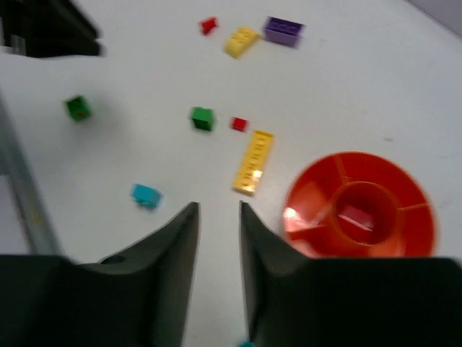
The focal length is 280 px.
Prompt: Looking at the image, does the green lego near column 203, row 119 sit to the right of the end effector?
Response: No

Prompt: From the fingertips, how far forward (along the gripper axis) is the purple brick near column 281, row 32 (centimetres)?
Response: ~41 centimetres

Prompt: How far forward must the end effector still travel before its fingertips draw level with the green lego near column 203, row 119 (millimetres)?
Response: ~250 millimetres

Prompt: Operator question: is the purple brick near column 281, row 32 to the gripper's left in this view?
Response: No

